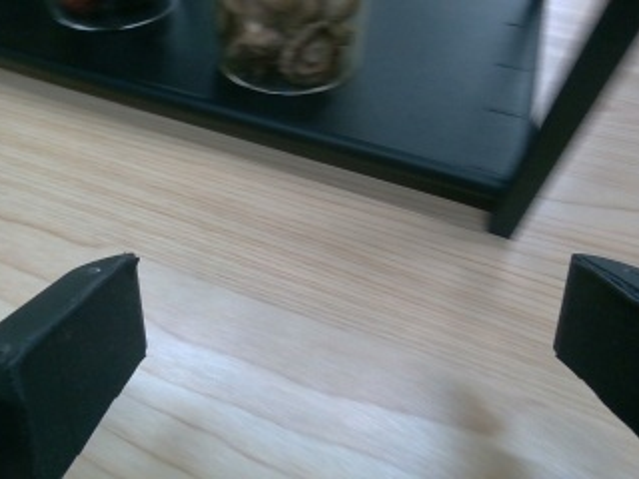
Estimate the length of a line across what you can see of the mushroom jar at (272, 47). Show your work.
Physical size ≈ 5.7 cm
Opposite edges: (220, 47), (358, 47)
Size in the image = 358 − 220 = 138 px
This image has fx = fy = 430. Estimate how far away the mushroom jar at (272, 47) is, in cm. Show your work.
Distance = focal length × physical size ÷ size in the image = 430 × 5.7 ÷ 138 = 17.8 cm
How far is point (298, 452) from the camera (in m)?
0.103
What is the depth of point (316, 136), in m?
0.157
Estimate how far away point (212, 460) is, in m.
0.101
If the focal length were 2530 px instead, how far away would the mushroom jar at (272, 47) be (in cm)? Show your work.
Distance = focal length × physical size ÷ size in the image = 2530 × 5.7 ÷ 138 = 104.5 cm
